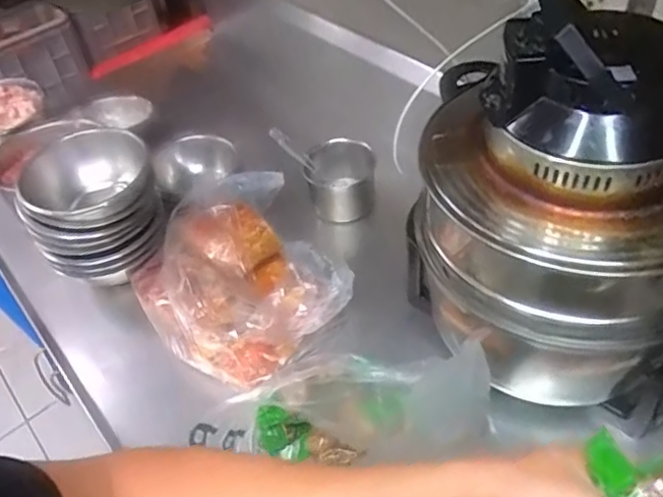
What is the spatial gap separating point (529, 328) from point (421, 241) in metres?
0.15

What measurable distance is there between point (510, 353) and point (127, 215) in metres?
0.51

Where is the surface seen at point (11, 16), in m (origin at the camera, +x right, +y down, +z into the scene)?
(-1.201, -0.869, 2.235)

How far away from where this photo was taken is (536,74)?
49.9 cm

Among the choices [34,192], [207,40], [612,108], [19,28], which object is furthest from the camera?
[19,28]

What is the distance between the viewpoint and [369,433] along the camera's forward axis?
0.62 m

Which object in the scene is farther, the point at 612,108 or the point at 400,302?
the point at 400,302

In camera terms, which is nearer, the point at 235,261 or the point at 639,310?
the point at 639,310

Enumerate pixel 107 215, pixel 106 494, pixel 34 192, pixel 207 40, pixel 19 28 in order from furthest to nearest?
pixel 19 28, pixel 207 40, pixel 34 192, pixel 107 215, pixel 106 494

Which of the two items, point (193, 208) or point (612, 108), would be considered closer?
point (612, 108)

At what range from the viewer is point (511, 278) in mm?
643

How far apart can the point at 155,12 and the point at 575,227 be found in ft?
7.59

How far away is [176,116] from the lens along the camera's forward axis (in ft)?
3.88

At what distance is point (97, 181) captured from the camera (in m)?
0.84

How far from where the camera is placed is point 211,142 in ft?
3.19

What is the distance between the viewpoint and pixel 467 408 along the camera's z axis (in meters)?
0.63

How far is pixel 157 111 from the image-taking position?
1.17 meters

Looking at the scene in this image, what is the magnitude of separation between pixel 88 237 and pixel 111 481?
46.3 cm

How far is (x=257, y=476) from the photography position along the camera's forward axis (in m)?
0.39

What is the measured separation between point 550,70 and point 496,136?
0.07 meters

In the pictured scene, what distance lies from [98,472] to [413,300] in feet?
1.71

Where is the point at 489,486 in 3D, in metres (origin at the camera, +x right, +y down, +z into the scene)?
(0.105, 0.158, 0.397)

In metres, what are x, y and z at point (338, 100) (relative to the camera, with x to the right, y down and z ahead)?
(0.014, -0.311, 1.252)
